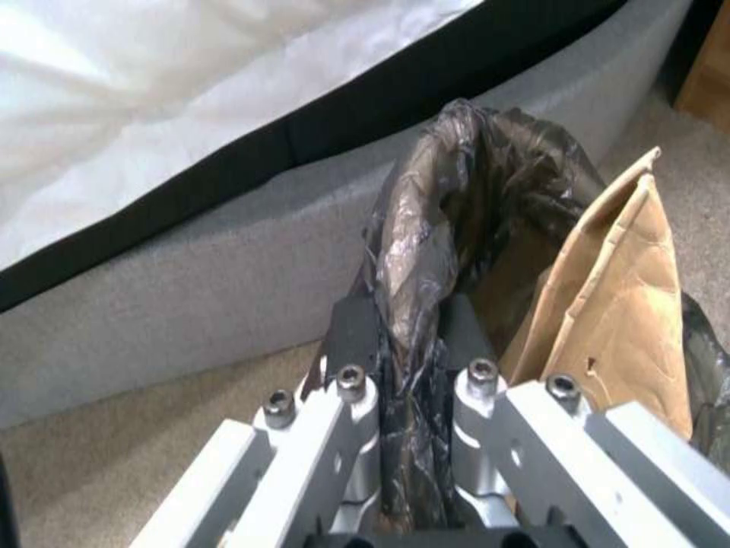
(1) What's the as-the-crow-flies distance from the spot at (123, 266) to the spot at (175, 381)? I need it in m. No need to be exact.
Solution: 0.21 meters.
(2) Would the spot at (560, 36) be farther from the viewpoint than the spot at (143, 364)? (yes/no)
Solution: No.
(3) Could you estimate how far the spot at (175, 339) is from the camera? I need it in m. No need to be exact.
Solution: 0.47 meters.
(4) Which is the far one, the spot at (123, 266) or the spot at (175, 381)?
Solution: The spot at (175, 381).
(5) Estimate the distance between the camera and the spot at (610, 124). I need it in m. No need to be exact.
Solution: 0.50 meters.
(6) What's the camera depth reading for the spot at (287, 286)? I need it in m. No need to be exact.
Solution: 0.44 meters.
